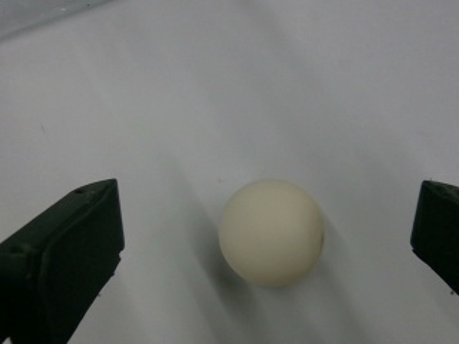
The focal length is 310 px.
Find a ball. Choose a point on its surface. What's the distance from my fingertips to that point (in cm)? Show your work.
Where the fingertips would meet: at (265, 189), depth ≈ 11.2 cm
Ball: at (270, 231), depth ≈ 10.5 cm
Ahead = object depth - fingertip depth = 10.5 - 11.2 = -0.7 cm
Right of the fingertips ≈ 0.1 cm
Down from the fingertips ≈ 1.4 cm
Straight-line distance = sqrt(ahead^2 + right^2 + down^2) = sqrt((-0.7)^2 + 0.1^2 + 1.4^2) = 1.6 cm
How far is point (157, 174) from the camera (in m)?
0.146
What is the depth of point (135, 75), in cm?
16.5
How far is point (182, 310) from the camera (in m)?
0.127
